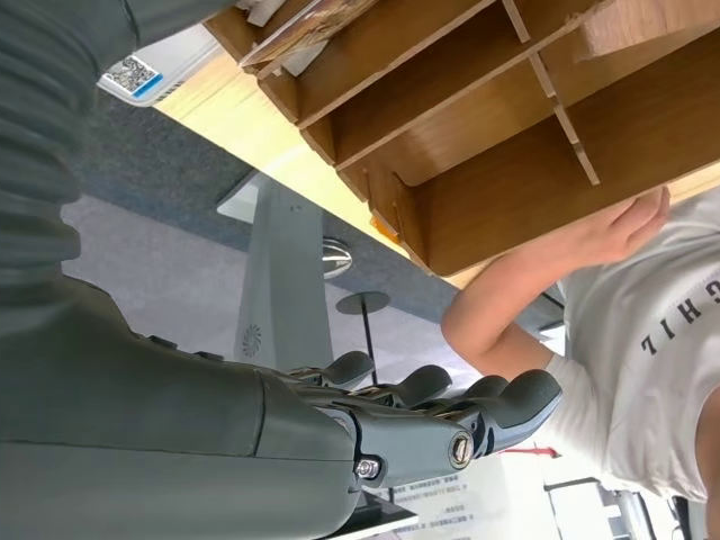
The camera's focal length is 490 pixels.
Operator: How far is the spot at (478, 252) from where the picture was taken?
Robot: 0.25 m
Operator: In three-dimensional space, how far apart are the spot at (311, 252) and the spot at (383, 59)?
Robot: 1.31 m
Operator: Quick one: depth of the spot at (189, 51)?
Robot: 0.25 m
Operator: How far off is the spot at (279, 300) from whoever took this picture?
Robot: 1.35 m
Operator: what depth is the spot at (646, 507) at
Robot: 1.44 m
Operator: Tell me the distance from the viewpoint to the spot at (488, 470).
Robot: 4.27 m
